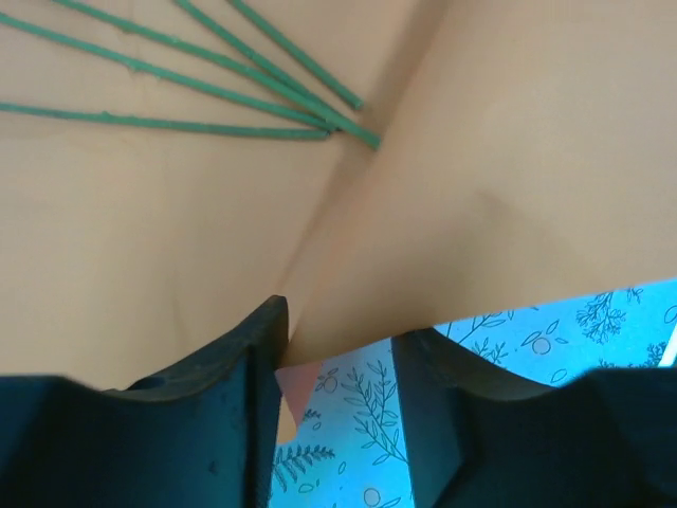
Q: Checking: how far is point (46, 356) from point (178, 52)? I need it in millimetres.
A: Close to 199 millimetres.
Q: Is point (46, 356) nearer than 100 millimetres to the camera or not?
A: nope
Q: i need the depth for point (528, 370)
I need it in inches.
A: Somewhere near 7.1 inches.
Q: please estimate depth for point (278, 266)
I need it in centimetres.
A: It's roughly 21.4 centimetres from the lens.
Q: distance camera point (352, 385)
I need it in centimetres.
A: Roughly 20.2 centimetres from the viewpoint.
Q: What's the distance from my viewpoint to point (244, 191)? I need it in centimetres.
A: 22.0 centimetres from the camera.
